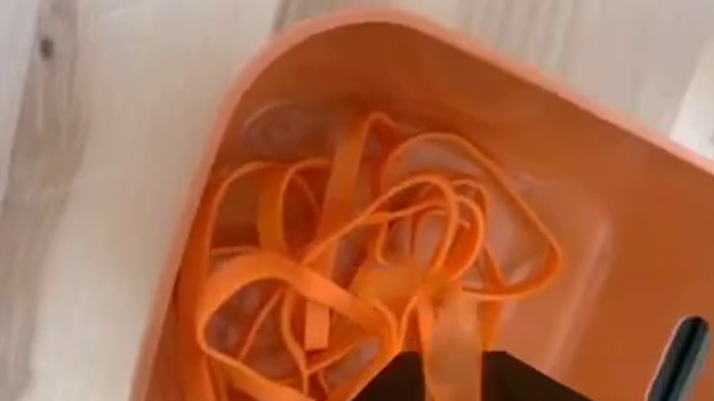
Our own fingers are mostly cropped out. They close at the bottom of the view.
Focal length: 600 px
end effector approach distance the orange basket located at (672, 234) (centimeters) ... 7.3
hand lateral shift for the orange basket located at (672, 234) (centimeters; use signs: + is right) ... 7.2
